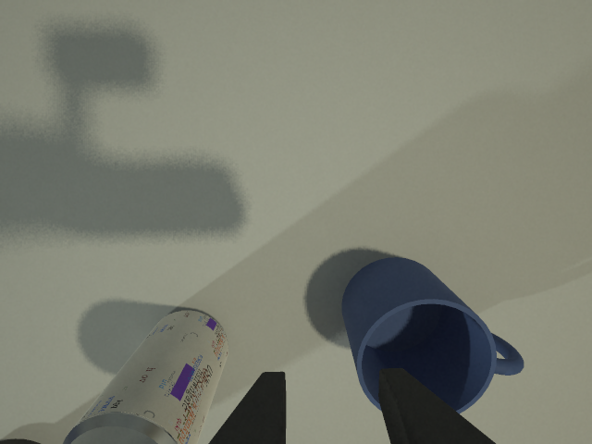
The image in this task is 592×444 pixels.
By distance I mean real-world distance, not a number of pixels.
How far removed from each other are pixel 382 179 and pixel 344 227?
0.046m

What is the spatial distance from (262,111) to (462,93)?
0.146m

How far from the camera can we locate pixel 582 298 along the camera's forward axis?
28.6cm

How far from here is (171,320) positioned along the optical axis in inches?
10.72

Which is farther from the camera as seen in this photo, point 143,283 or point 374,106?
point 143,283

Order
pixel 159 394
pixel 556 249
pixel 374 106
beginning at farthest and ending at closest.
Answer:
pixel 556 249, pixel 374 106, pixel 159 394

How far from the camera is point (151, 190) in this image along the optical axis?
0.271m

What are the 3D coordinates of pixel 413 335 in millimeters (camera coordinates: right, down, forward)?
(97, 94, 290)

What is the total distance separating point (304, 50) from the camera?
0.249 m

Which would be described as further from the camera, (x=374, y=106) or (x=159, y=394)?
(x=374, y=106)

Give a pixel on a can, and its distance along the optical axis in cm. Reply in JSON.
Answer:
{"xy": [160, 387], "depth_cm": 20.0}

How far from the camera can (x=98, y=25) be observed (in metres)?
0.247

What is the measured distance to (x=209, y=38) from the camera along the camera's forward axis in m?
0.248

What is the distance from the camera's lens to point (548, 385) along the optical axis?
0.995 feet

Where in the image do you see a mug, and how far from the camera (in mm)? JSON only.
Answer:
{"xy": [421, 333], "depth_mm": 290}

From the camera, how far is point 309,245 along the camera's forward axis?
27.9cm

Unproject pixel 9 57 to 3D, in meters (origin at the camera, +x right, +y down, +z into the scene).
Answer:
(-0.207, -0.118, 0.252)

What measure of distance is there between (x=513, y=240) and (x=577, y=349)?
4.54 inches

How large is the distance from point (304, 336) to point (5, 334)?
0.256 metres
